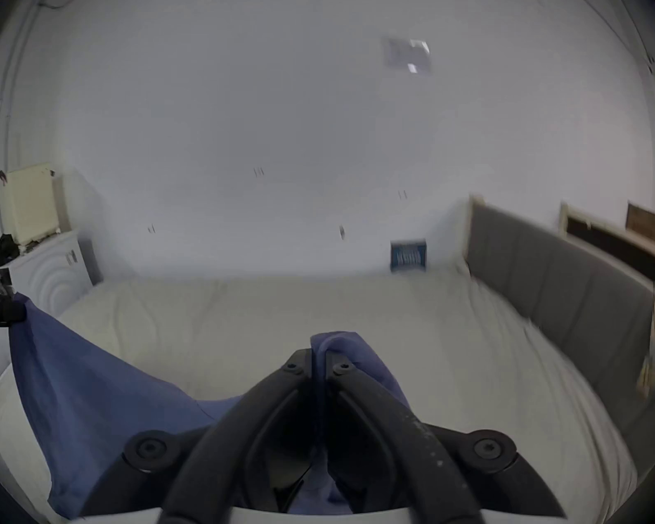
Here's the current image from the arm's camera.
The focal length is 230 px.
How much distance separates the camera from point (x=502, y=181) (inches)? Around 36.2 in.
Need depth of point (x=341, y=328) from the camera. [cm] Looks like 67.9 cm.
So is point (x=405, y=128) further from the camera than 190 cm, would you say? no
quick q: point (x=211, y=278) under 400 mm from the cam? no
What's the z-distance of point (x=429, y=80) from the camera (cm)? Estimated at 75.3 cm.
